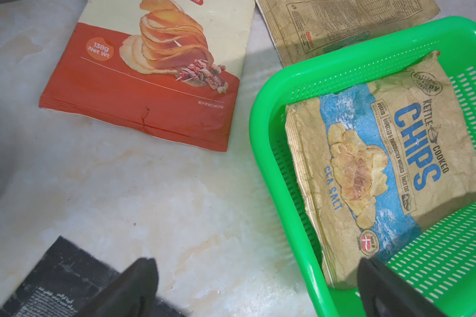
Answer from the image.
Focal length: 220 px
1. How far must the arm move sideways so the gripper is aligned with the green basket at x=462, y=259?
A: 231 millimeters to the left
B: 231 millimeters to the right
B
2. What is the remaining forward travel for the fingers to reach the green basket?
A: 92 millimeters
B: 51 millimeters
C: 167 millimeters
A
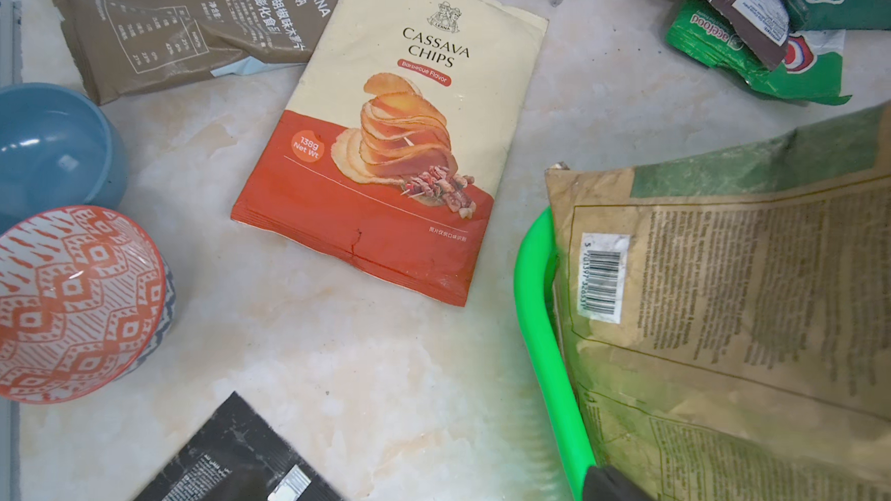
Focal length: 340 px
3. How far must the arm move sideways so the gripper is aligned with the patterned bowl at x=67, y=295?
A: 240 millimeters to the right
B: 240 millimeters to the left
B
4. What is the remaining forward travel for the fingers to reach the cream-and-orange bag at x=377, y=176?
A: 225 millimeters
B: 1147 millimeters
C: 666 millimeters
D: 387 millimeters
A
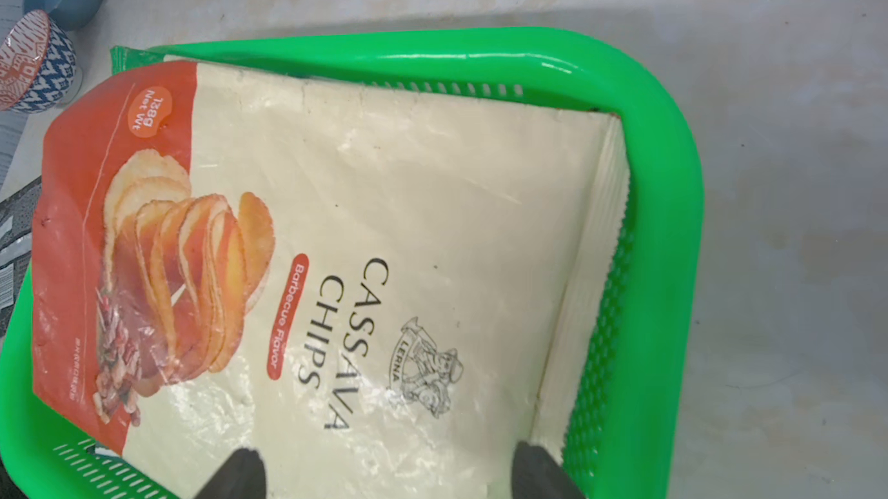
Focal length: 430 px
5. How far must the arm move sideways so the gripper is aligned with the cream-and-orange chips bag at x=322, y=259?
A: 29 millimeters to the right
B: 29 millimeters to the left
B
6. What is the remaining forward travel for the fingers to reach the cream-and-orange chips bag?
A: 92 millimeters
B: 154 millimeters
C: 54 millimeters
A
